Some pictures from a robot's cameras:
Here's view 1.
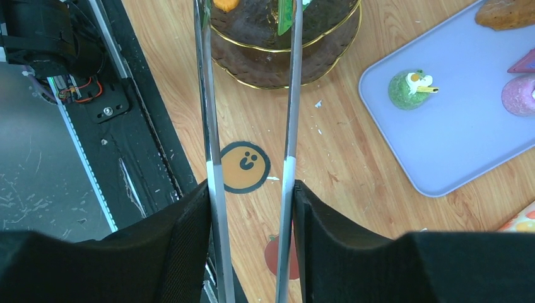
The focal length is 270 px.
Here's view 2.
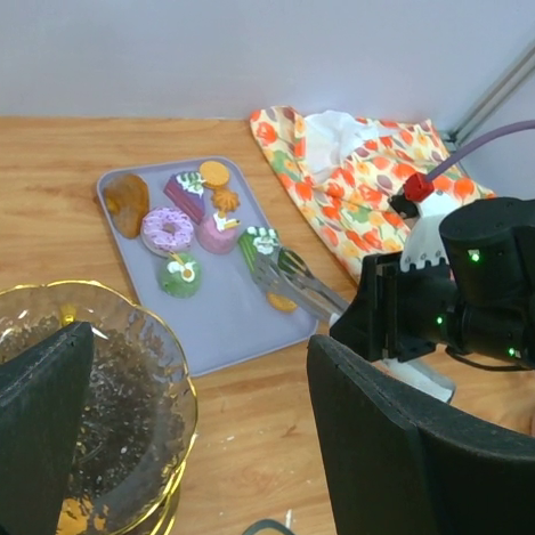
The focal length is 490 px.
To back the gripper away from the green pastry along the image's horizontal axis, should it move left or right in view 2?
right
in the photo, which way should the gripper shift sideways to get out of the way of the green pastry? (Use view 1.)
left
